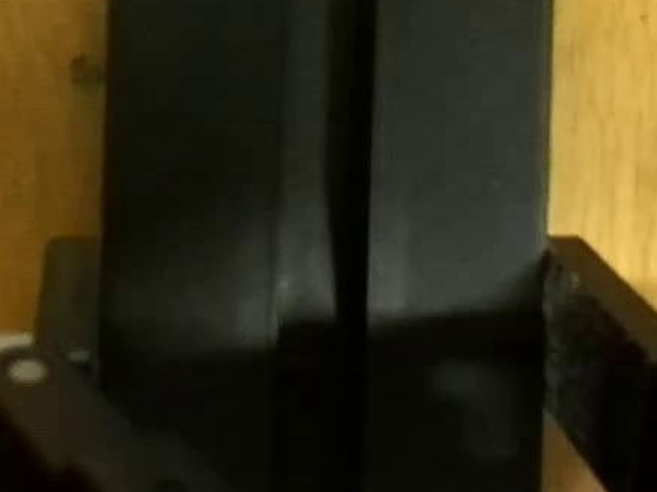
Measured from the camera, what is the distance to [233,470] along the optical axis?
15.5cm

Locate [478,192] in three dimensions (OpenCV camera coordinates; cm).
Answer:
(2.0, -0.8, 16.0)

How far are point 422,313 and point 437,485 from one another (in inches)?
0.92

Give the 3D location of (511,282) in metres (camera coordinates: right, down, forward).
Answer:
(0.024, 0.005, 0.162)

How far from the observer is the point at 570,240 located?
17.1 centimetres

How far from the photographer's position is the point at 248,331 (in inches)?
6.04

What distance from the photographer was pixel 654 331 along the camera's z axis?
0.14 meters

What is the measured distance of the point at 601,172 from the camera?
18.8cm

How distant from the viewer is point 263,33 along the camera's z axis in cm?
15.2

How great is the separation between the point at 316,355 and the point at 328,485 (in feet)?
0.06

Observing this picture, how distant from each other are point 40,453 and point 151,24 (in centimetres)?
6.6

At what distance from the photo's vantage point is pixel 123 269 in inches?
5.85

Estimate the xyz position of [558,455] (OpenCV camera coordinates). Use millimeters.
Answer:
(35, 32, 188)

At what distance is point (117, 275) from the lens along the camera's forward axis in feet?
0.49

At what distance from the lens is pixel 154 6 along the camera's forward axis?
0.15 meters

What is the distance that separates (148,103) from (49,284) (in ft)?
0.09

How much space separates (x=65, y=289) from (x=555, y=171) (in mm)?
83
